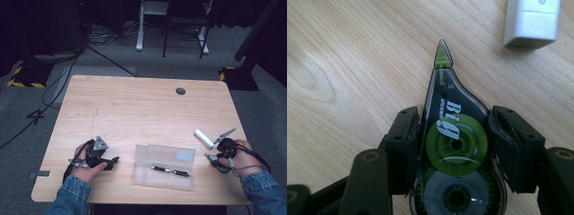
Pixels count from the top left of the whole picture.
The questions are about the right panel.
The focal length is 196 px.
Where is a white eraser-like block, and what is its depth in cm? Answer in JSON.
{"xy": [532, 22], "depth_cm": 8.8}
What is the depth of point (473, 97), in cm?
8.5
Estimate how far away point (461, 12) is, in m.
0.107
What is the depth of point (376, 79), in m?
0.109
